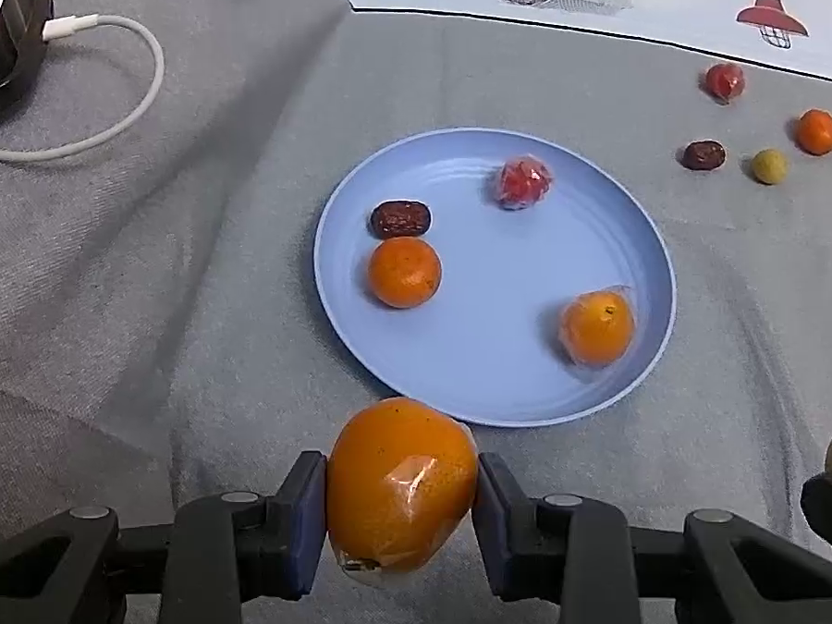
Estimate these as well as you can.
<question>If I drew a straight line from the small yellow-green fruit at <769, 166> to the bare mandarin at <402, 273>, how long would it be? Reply in plain English.</question>
<answer>Roughly 297 mm.</answer>
<question>I'd like to know which is nearer the camera: the small mandarin at <818, 129> or the wrapped orange. Reply in plain English.</question>
<answer>That's the wrapped orange.</answer>
<question>How far does the dark red date lie from the point of view of this shot? Reply in plain English.</question>
<answer>Estimated at 384 mm.</answer>
<question>Is it the bare mandarin at <402, 273> or the small yellow-green fruit at <769, 166> that's farther from the camera? Reply in plain English.</question>
<answer>I'd go with the small yellow-green fruit.</answer>
<question>Does a 90 mm opening suffice to grasp the wrapped orange across its width?</question>
<answer>yes</answer>
<question>How far does the camera sit from the red wrapped fruit at <520, 182>? Reply in plain English.</question>
<answer>I'd say 397 mm.</answer>
